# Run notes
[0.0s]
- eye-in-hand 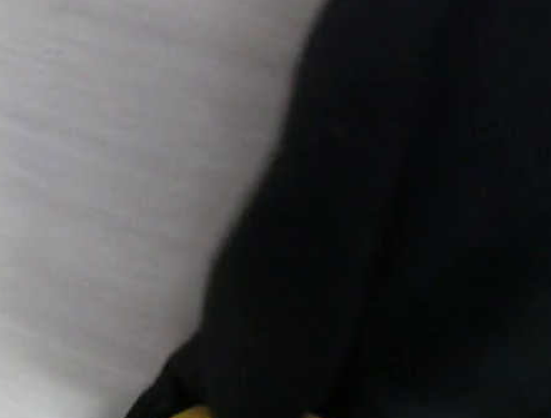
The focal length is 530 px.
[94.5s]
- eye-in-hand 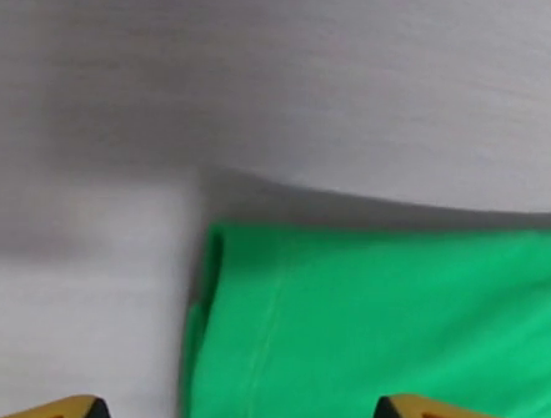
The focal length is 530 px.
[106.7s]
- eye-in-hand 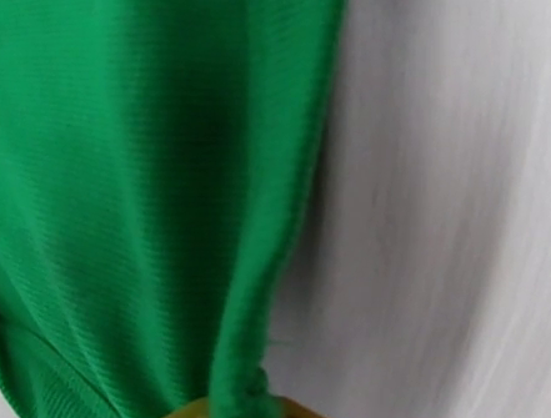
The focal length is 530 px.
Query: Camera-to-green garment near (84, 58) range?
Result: 10.5 cm
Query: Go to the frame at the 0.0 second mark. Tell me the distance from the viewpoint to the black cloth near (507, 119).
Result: 6.9 cm
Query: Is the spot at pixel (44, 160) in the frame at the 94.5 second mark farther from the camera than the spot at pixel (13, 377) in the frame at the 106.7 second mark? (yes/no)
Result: no
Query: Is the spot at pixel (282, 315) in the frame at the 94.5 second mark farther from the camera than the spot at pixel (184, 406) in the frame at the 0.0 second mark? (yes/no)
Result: yes
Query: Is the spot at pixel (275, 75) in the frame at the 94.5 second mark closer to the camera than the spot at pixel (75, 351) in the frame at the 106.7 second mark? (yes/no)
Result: yes
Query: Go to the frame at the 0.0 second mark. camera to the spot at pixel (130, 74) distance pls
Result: 6.6 cm
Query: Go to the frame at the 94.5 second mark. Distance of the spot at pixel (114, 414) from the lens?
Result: 13.1 cm
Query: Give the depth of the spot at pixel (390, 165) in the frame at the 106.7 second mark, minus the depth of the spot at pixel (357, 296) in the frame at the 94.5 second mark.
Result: -3.6 cm
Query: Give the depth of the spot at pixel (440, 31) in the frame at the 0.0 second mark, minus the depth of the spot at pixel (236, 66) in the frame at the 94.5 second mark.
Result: -4.9 cm
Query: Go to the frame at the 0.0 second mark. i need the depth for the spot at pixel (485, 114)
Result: 6.9 cm
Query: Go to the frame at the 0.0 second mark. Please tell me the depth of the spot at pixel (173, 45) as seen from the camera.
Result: 6.4 cm
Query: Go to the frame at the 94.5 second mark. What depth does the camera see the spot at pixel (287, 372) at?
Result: 14.1 cm
